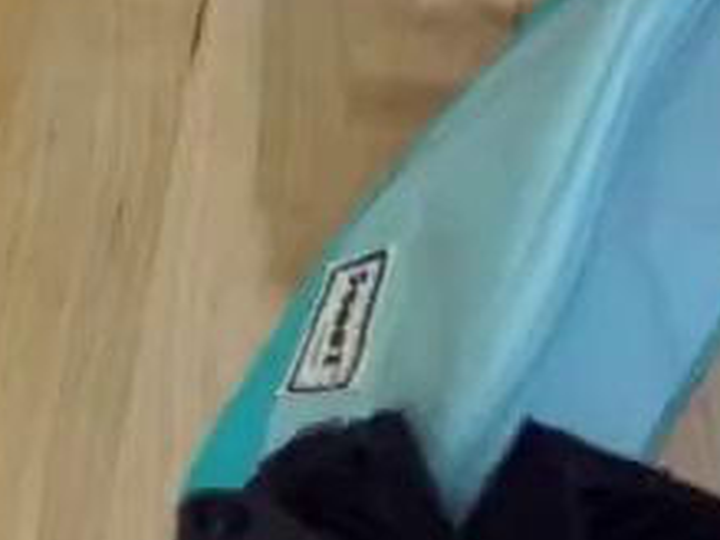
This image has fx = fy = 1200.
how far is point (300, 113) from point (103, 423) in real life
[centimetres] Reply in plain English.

A string stretched from point (103, 423) to point (300, 113) would measure 10.9 cm.

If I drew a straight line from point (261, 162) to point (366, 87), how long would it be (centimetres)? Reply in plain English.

The real-world distance between point (261, 162) and point (366, 87) is approximately 4.1 cm.

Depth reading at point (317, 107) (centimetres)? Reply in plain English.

The range from the camera to point (317, 107) is 33.7 cm.

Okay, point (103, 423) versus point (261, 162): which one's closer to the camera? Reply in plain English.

Looking at point (103, 423) and point (261, 162), what sits nearer the lens is point (103, 423).

